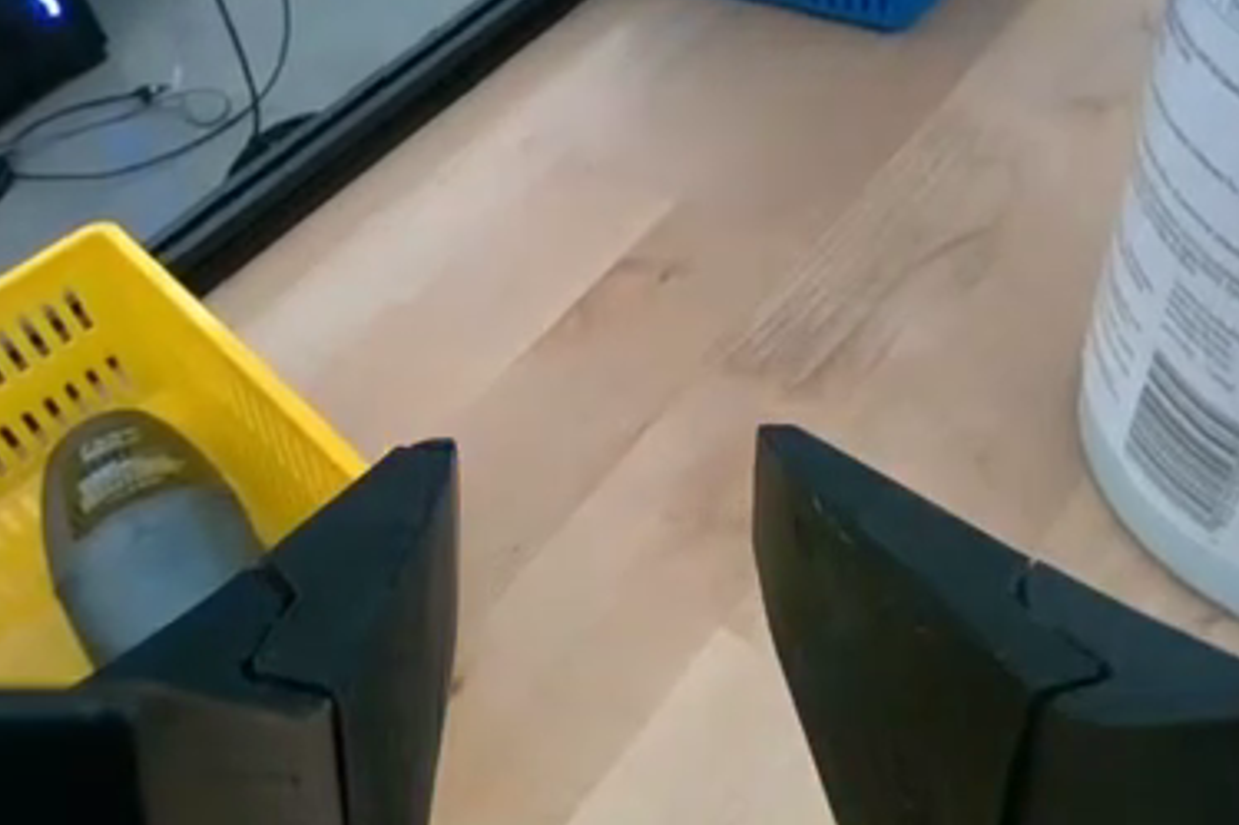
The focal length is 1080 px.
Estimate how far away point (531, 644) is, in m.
0.25
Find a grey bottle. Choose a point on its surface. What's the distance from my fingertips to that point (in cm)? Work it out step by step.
Where the fingertips would meet: pixel (599, 466), depth ≈ 11.0 cm
Grey bottle: pixel (144, 538), depth ≈ 24.3 cm
Forward = object depth − fingertip depth = 24.3 − 11.0 = 13.3 cm
Right of the fingertips ≈ -9.1 cm
Down from the fingertips ≈ 4.0 cm
Straight-line distance = √(forward² + right² + down²) = √(13.3² + (-9.1)² + 4.0²) = 16.6 cm
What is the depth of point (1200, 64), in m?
0.17
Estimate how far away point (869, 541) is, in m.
0.08
